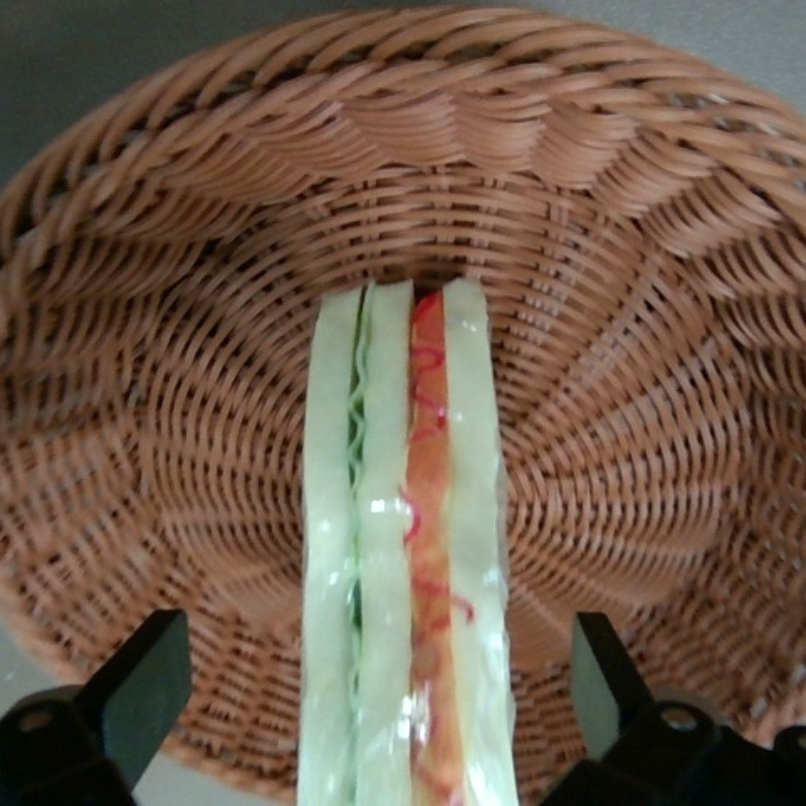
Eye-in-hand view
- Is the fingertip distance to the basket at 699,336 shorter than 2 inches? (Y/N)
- N
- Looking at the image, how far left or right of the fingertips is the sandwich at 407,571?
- right by 0.2 inches
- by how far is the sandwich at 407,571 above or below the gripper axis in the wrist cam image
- up by 0.6 inches
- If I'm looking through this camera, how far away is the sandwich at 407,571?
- 6.2 inches
